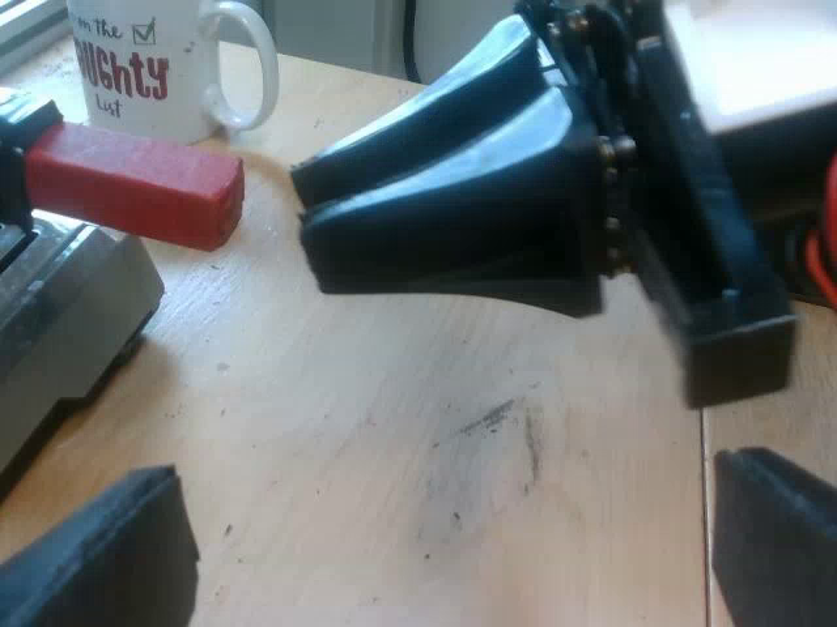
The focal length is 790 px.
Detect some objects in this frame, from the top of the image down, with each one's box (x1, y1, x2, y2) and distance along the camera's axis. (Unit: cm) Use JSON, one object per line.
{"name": "white mug", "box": [68, 0, 280, 144], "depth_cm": 44.3}
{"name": "grey plastic device", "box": [0, 212, 163, 475], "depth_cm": 30.2}

